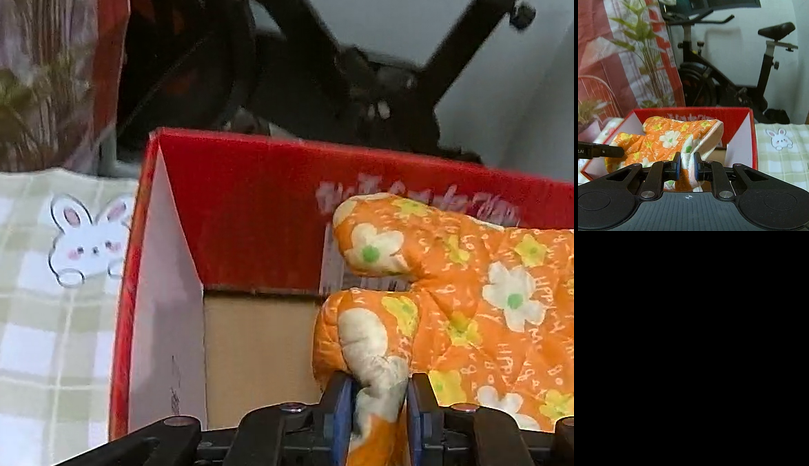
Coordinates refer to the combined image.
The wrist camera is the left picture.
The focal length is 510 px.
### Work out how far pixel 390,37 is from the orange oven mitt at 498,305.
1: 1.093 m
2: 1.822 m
1

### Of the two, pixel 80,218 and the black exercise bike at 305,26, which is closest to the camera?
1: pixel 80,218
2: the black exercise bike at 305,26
1

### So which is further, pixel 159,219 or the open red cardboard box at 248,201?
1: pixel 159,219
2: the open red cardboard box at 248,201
2

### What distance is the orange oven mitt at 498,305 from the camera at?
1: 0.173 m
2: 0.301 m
1

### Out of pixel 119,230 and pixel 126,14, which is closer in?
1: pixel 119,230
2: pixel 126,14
1

